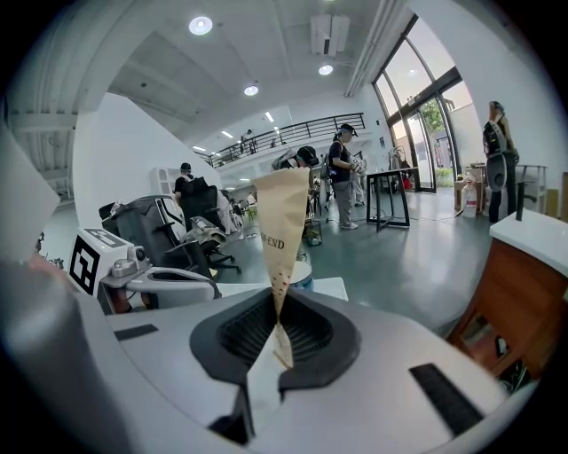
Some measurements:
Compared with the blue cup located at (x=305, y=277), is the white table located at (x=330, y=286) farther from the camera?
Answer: Yep.
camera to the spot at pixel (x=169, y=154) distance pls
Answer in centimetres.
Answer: I'd estimate 227.0 centimetres.
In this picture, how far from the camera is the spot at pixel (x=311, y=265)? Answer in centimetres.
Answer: The camera is 125.8 centimetres from the spot at pixel (x=311, y=265).
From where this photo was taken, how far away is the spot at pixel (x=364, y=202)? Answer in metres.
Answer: 3.177 metres, roughly.
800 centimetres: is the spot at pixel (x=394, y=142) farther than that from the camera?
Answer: Nope.
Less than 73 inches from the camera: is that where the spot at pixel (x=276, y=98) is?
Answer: Nope.
